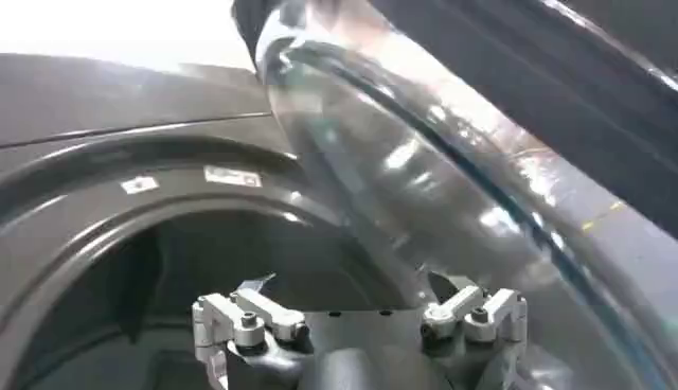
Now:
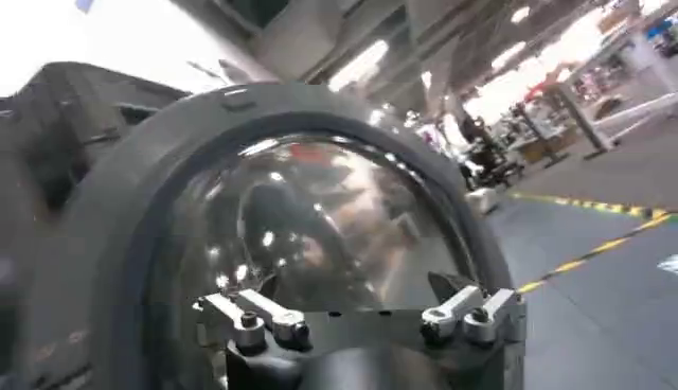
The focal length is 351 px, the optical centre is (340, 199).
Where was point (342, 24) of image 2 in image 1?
out of view
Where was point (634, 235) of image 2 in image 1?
out of view
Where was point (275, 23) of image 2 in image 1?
out of view
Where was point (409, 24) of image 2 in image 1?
out of view
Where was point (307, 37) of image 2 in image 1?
out of view
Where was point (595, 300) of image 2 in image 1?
out of view
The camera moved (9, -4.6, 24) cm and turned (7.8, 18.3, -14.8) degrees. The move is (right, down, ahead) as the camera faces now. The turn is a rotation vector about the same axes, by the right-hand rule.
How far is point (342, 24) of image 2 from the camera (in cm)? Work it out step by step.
In image 1: out of view, so can't triangulate
Estimated depth ≈ 557.0 cm
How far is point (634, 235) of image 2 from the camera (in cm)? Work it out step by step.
In image 1: out of view, so can't triangulate
Estimated depth ≈ 124.7 cm
